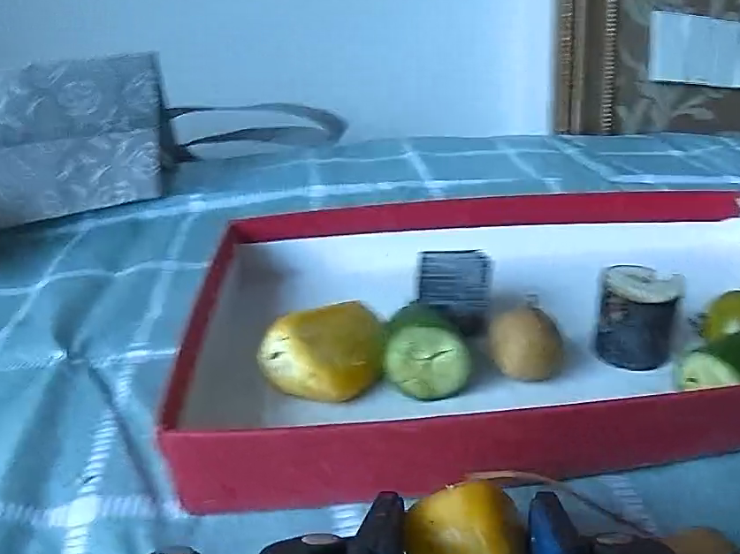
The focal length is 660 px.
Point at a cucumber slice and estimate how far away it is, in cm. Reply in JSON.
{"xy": [430, 360], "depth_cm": 23.8}
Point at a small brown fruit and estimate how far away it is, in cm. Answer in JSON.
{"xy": [524, 343], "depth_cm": 24.8}
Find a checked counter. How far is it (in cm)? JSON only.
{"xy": [32, 381], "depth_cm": 25.2}
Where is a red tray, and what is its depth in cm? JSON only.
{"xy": [474, 460], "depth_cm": 19.8}
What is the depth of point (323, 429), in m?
0.182
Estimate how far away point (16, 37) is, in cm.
57.9
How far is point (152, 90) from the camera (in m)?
0.435
